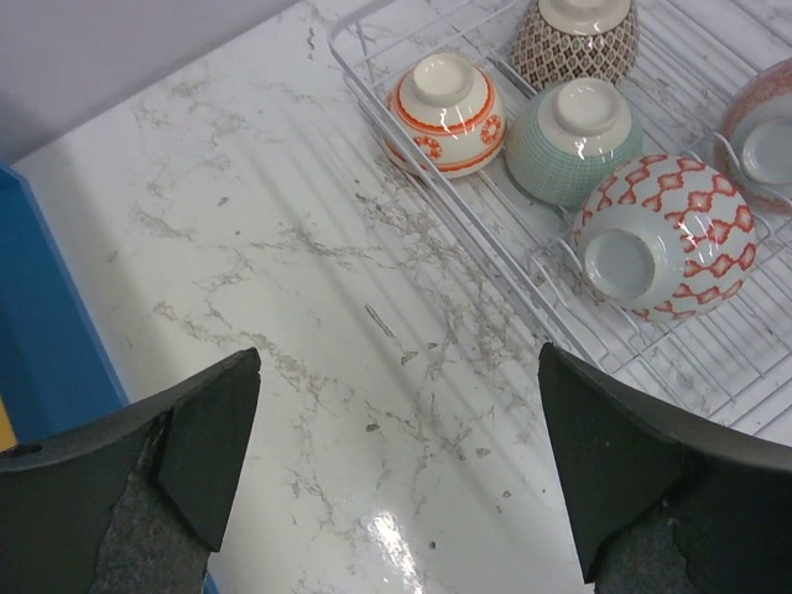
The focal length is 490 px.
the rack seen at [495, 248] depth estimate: 39.5 cm
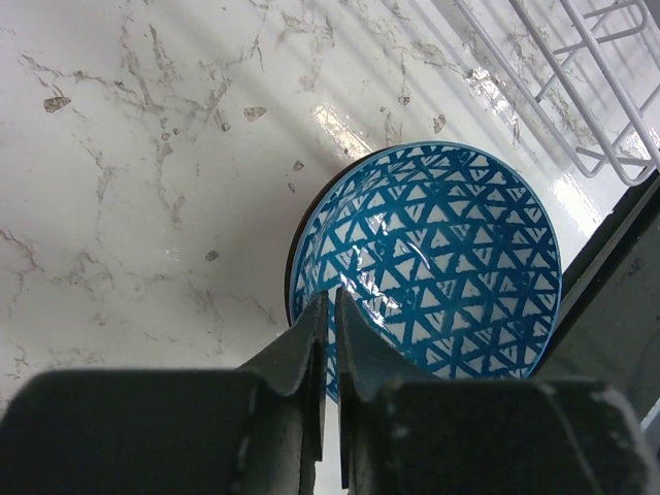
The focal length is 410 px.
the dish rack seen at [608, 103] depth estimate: 26.5 cm
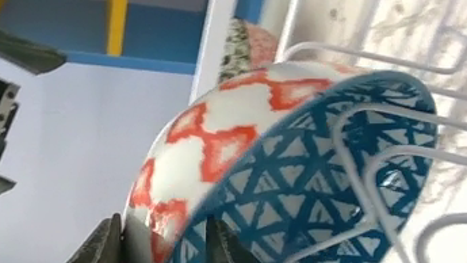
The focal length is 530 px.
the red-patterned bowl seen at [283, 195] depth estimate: 18.0 cm
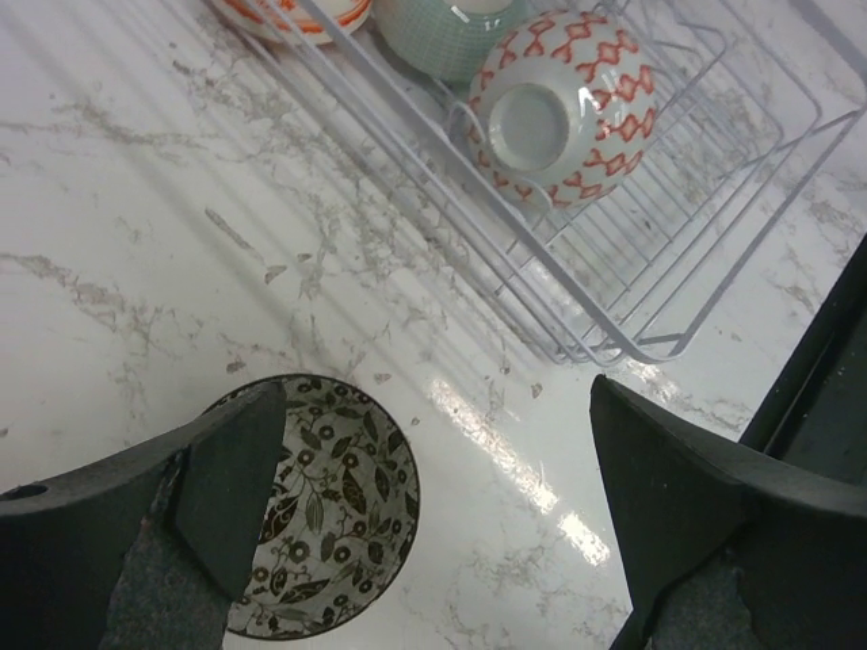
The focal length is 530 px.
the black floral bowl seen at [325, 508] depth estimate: 28.9 cm
